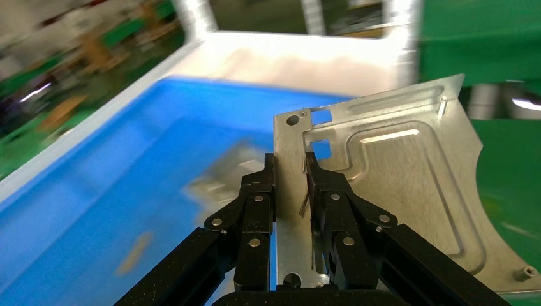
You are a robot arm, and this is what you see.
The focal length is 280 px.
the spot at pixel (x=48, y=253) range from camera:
31.9 centimeters
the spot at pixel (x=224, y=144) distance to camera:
40.2 centimeters
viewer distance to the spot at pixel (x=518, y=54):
104.2 centimeters
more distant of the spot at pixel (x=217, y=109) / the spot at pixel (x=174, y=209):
the spot at pixel (x=217, y=109)
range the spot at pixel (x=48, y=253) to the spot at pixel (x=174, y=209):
15.0 centimeters
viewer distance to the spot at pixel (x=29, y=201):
30.2 centimeters
